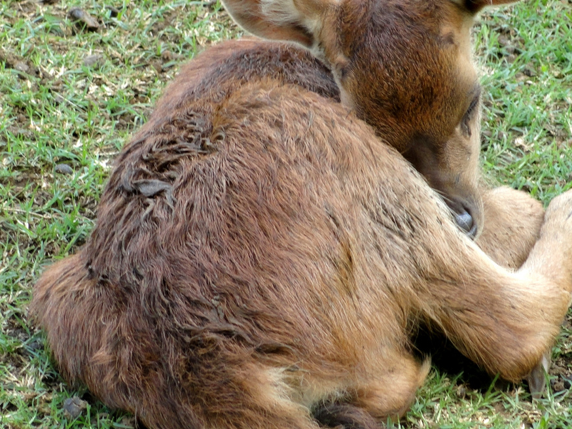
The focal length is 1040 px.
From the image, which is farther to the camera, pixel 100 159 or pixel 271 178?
pixel 100 159

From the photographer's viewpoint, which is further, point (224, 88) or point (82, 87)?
point (82, 87)

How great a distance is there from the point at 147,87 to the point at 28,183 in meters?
1.00

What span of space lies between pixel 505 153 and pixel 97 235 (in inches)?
98.3

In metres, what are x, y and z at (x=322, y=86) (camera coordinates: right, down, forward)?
(0.17, -0.60, 4.89)

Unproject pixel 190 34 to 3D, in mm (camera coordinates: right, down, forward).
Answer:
(-608, -1141, 6642)

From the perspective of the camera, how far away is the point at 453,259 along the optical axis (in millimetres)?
4517

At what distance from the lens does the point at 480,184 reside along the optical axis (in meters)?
5.29

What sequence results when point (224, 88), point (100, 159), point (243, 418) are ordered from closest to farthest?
1. point (243, 418)
2. point (224, 88)
3. point (100, 159)

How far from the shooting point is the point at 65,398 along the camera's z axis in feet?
15.1

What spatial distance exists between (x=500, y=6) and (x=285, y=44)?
1085mm

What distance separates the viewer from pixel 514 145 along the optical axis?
595 centimetres

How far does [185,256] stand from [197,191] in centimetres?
30

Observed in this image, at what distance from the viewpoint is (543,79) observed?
624 centimetres

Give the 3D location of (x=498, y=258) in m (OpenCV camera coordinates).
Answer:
(1.03, 0.22, 5.03)

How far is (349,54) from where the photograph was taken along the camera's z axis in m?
4.72

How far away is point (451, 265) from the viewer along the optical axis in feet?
14.8

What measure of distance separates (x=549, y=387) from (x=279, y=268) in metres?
1.39

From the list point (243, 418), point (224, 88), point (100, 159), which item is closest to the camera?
point (243, 418)

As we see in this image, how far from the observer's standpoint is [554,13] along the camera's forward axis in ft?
21.5

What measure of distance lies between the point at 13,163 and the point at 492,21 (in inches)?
121

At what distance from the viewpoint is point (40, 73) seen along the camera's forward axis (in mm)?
6454

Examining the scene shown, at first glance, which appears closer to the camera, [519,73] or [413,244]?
[413,244]
